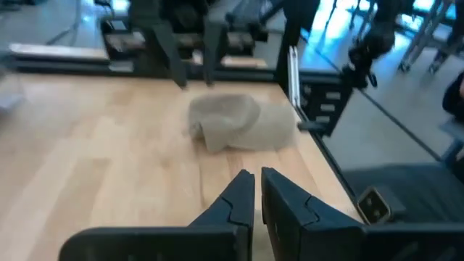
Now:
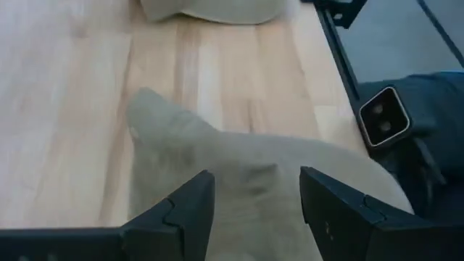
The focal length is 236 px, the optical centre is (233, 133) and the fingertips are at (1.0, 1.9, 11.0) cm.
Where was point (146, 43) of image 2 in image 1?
[209, 167]
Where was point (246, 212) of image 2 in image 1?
out of view
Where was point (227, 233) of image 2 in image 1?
out of view
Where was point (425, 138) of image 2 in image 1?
[402, 218]
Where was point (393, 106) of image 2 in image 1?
[377, 200]
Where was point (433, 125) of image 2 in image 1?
[404, 209]
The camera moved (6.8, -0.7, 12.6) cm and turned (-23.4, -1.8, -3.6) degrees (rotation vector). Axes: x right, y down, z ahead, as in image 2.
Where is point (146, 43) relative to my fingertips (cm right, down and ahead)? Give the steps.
In image 1: (209, 167)
Lens distortion: small
With the camera's turn undone = (209, 167) rotated by (23.4, 1.8, 3.6) degrees = (217, 68)
Disparity in x = 217 - 146 = 71 px
Pixels from centre = 217 - 233 = -16 px
Depth = (focal length × move right - pixels from centre × move ahead) / disparity = (236 × 6.8 - (-16) × 12.6) / 71 = (1604.8 - (-201.6)) / 71 = 1806.4 / 71 = 25.4 cm
Right of the camera ≈ -9.6 cm
Down from the camera ≈ -9.7 cm
Offset = (right, down, depth) - fingertips = (-9.6, -9.7, 25.4) - (1.0, 1.9, 11.0) = (-10.6, -11.6, 14.4) cm
Between the fingers? no
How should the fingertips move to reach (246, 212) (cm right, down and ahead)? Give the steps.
In image 1: out of view, so can't triangulate
Estimated depth ≈ 16.9 cm
Right of the camera = (x - centre x) × depth / focal length = (246 - 233) × 16.9 / 236 = 0.9 cm
Down from the camera = (y - centre y) × depth / focal length = (212 - 133) × 16.9 / 236 = 5.7 cm
Offset = (right, down, depth) - fingertips = (0.9, 5.7, 16.9) - (1.0, 1.9, 11.0) = (-0.1, 3.8, 5.9) cm
Between the fingers? no
